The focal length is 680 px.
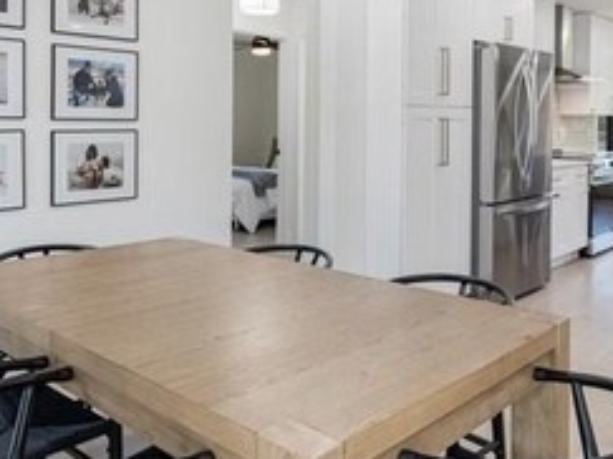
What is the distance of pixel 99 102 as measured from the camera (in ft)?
12.6

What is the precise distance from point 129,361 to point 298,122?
478cm

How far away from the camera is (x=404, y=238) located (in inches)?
157

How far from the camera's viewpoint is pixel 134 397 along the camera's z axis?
4.64ft

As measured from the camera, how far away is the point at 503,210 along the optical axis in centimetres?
459

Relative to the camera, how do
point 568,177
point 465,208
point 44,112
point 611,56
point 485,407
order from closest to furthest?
point 485,407, point 44,112, point 465,208, point 568,177, point 611,56

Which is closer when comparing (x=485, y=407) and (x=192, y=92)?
(x=485, y=407)

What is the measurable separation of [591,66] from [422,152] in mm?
3623

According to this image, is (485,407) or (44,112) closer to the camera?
(485,407)

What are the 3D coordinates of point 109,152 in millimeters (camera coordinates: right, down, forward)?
(-1117, -466, 3945)

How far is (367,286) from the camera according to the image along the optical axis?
6.75 ft

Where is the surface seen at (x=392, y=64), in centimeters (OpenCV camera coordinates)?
(51, -98, 386)

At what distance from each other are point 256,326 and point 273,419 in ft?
1.72

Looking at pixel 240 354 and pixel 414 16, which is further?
pixel 414 16

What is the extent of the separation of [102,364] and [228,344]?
0.26 m

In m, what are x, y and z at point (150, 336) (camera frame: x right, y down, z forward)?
(-0.35, 0.23, 1.61)

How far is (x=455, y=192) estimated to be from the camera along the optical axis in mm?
4363

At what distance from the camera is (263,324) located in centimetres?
170

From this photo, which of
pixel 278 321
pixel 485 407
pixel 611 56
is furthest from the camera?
pixel 611 56

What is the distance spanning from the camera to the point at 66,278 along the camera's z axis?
219 cm

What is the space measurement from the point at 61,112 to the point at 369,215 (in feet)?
5.98

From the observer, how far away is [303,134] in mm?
5928

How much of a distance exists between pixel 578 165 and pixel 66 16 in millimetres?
4420
